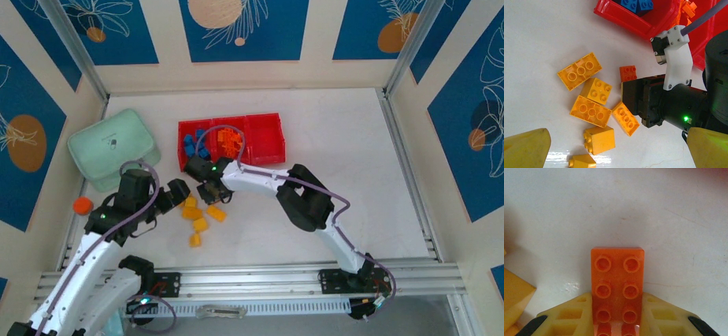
The orange studded lego seen at column 617, row 280 lies at roughly three inches from the camera.
The spot at pixel column 722, row 278 sits four inches from the camera.
From where the picture was taken, the spot at pixel column 525, row 264 is about four inches away.
As the crow flies, the spot at pixel column 539, row 196 to the orange studded lego seen at column 617, row 280 is three inches.
The camera depth at the spot at pixel column 634, row 263 is three inches.
The spot at pixel column 560, row 275 appears at a camera distance of four inches.
The spot at pixel column 634, row 263 and the spot at pixel column 528, row 197 are three inches apart.
